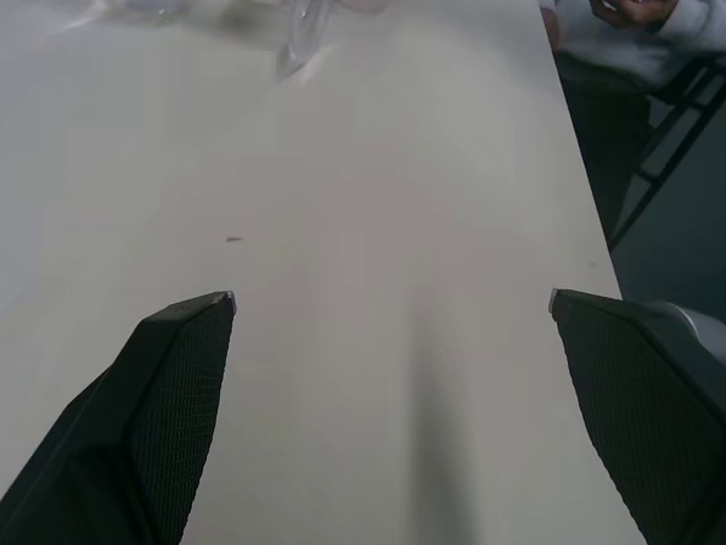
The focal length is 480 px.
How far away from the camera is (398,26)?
13.31 inches

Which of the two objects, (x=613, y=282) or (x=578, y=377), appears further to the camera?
(x=613, y=282)

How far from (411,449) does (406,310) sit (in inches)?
2.05

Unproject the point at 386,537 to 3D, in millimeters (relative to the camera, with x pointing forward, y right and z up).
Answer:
(128, 6, -71)

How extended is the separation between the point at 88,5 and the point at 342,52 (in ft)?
0.528

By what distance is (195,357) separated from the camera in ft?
0.258

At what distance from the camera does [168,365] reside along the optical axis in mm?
68

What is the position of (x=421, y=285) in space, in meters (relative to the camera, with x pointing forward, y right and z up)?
(0.190, 0.023, -0.005)

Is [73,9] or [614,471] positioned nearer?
[614,471]

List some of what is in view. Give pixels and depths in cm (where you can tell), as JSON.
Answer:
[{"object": "seated person", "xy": [646, 10], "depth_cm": 89.0}, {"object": "glass", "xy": [303, 27]}]

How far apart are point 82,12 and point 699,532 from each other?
0.363 meters

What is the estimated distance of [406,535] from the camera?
13.1 cm

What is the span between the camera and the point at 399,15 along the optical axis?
1.146 ft

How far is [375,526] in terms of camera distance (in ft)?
0.425

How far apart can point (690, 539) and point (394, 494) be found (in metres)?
0.087

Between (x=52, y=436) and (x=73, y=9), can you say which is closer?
(x=52, y=436)

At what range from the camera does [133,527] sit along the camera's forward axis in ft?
0.204

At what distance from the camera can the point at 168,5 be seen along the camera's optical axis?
0.992 feet
